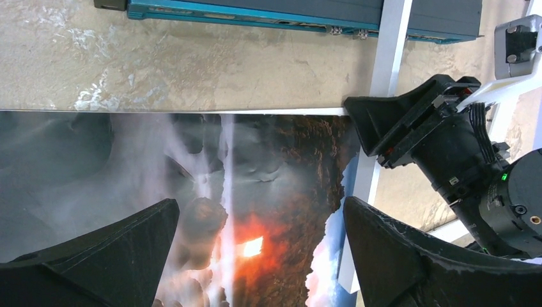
[INFO] the white bar near (385, 52) left/right of gripper: right
[INFO] the white bar near (385, 52) approach depth from the fingertips (meters): 0.192
